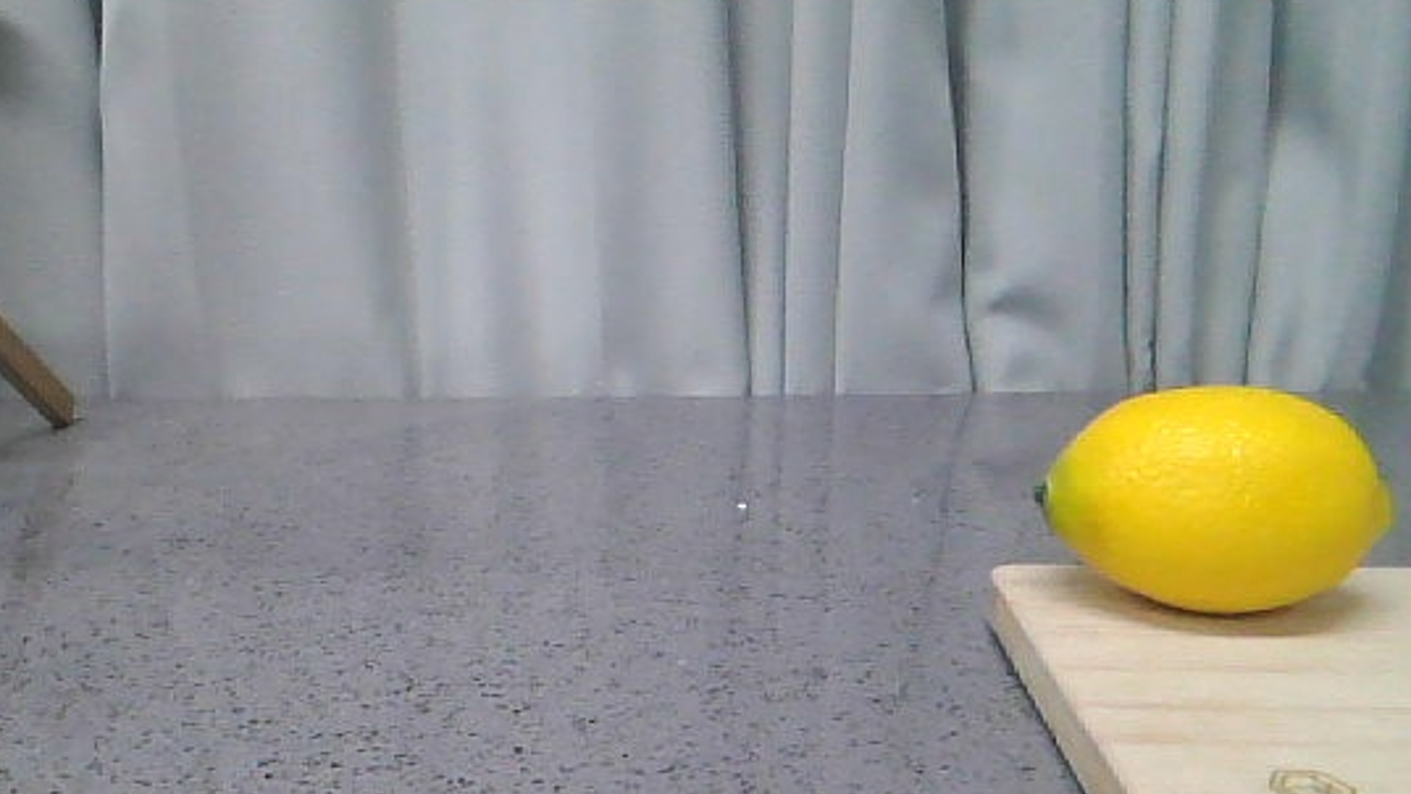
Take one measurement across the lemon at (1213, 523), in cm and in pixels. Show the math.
Actual size ≈ 6.2 cm
Opposite edges: (1213, 387), (1213, 611)
Apparent size = 611 − 387 = 224 px
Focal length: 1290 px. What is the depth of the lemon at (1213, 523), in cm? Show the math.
Distance from the camera = focal length × actual size / apparent size = 1290 × 6.2 / 224 = 35.7 cm
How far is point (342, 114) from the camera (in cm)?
69.3
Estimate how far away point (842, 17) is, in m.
0.65
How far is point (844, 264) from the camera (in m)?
0.70
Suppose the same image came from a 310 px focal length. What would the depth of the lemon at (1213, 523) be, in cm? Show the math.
Distance from the camera = focal length × actual size / apparent size = 310 × 6.2 / 224 = 8.6 cm
